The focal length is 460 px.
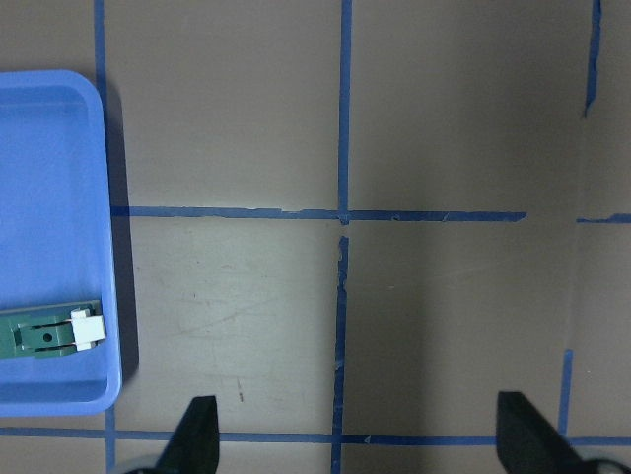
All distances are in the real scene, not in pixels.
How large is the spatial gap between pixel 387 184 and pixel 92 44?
0.320 metres

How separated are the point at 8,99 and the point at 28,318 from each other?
0.694 feet

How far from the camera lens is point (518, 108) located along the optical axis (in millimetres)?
453

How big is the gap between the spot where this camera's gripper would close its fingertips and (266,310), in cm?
32.0

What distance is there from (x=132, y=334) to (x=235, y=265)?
0.426 feet

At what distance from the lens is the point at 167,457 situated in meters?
0.112

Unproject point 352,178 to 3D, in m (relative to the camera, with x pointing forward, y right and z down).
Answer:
(0.459, 0.034, -0.061)

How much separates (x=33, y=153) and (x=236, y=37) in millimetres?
233

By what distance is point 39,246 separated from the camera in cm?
46.4

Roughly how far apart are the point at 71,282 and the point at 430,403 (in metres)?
0.393

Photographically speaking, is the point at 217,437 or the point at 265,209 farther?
the point at 265,209

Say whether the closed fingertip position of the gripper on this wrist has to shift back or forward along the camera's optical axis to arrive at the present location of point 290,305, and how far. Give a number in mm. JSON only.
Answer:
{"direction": "forward", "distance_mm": 313}

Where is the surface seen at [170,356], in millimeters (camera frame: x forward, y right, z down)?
(478, -155, 123)

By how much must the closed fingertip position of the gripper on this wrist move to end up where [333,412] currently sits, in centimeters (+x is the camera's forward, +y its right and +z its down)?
(32.5, 0.4, 12.6)

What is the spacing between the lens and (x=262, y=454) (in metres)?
0.490

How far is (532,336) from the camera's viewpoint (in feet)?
1.567

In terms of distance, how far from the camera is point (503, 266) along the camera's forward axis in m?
0.469

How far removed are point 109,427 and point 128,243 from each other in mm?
198

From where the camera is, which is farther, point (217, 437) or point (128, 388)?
point (128, 388)

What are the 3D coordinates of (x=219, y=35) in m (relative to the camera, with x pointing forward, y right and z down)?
(0.444, -0.096, -0.198)

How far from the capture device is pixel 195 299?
18.57 inches

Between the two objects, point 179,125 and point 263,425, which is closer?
point 179,125

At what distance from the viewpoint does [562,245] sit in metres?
0.468

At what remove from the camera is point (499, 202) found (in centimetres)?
46.3

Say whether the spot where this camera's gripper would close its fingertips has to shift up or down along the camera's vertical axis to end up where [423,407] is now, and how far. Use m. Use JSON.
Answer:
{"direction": "down", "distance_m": 0.121}
